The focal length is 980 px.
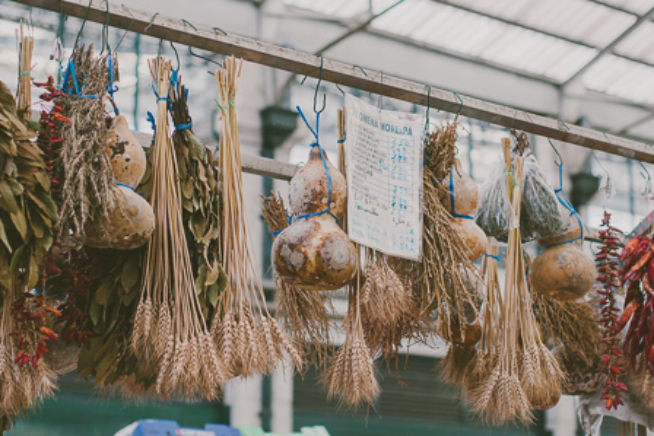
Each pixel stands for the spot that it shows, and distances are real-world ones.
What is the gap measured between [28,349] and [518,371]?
60.1 inches

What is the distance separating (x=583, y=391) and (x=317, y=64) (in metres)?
1.74

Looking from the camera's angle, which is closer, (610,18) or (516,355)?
(516,355)

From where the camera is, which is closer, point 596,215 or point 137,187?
point 137,187

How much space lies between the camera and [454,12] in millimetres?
9887

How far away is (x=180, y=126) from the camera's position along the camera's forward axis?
101 inches

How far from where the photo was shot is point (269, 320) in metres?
2.48

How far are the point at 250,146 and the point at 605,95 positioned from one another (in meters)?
4.55

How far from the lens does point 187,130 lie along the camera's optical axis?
2590mm

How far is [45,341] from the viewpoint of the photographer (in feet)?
7.89

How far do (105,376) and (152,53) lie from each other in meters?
6.38

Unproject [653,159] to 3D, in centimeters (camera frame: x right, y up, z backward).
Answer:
(115, 21, -348)

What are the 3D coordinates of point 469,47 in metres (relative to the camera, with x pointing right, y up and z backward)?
(1.49, 1.78, -10.33)

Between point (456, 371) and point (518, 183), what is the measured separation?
2.10 feet

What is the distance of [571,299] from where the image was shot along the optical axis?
10.4ft

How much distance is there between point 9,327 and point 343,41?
7.67 m

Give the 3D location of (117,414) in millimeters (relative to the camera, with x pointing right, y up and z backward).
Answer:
(-1650, -1552, -7691)

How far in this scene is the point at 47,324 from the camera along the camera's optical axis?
7.95 feet

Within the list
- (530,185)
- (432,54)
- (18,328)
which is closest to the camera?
(18,328)

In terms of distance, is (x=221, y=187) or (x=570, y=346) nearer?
(x=221, y=187)

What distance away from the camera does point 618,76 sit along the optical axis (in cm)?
1128

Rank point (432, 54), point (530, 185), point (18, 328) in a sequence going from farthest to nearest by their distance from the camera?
point (432, 54), point (530, 185), point (18, 328)

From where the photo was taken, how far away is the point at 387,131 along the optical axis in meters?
2.80
